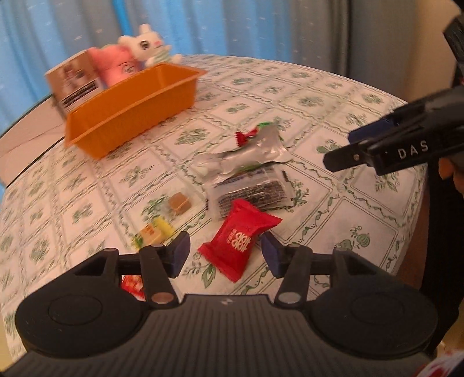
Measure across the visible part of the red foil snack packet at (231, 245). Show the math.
Physical size ~ 6.2 cm
Endpoints: (216, 267), (258, 209)
Size in the image = sqrt((258 - 216)**2 + (267 - 209)**2) = 72 px
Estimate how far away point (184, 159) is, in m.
0.295
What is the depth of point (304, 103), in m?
0.348
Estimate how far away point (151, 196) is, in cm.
25.9
